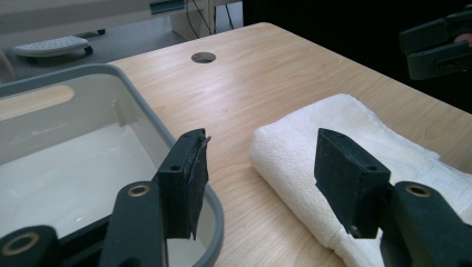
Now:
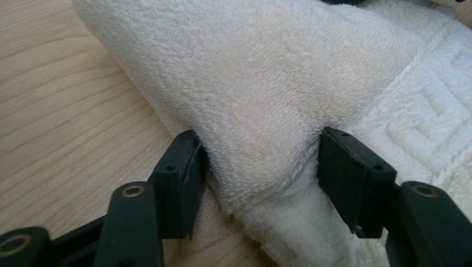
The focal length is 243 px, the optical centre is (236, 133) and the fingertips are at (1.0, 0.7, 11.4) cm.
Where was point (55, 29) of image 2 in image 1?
[227, 160]
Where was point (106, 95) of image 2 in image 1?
[253, 192]
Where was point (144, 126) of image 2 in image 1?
[272, 207]
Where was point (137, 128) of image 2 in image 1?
[269, 209]
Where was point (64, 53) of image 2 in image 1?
[232, 172]
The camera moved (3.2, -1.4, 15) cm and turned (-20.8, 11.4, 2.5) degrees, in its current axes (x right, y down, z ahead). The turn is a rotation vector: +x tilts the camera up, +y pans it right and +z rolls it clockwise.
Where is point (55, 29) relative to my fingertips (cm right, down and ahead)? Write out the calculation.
Match in image 1: (227, 160)
Lens distortion: small
Without the rotation = (227, 160) rotated by (20.8, -11.4, -2.5) degrees = (175, 71)
Parallax in x = 175 − 55 = 120 px
Pixels from centre = 175 − 236 = -61 px
Depth = (focal length × move right − pixels from centre × move ahead) / parallax = (243 × 3.2 − (-61) × 15) / 120 = (777.6 − (-915)) / 120 = 1692.6 / 120 = 14.1 cm
Right of the camera ≈ -10.7 cm
Down from the camera ≈ -6.1 cm
From the fingertips = (right, down, depth) − fingertips = (-10.7, -6.1, 14.1) − (1.0, 0.7, 11.4) = (-11.7, -6.8, 2.7) cm
Would closing now pinch that exact spot? no
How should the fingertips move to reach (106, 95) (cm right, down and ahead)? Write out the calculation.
Match in image 1: (253, 192)
Lens distortion: small
Without the rotation = (253, 192) rotated by (20.8, -11.4, -2.5) degrees = (205, 103)
Parallax in x = 205 − 106 = 99 px
Pixels from centre = 205 − 236 = -31 px
Depth = (focal length × move right − pixels from centre × move ahead) / parallax = (243 × 3.2 − (-31) × 15) / 99 = (777.6 − (-465)) / 99 = 1242.6 / 99 = 12.6 cm
Right of the camera = (x − centre x) × depth / focal length = (106 − 236) × 12.6 / 243 = -6.7 cm
Down from the camera = (y − centre y) × depth / focal length = (95 − 133) × 12.6 / 243 = -2.0 cm
From the fingertips = (right, down, depth) − fingertips = (-6.7, -2.0, 12.6) − (1.0, 0.7, 11.4) = (-7.7, -2.7, 1.2) cm
Would closing now pinch that exact spot? no
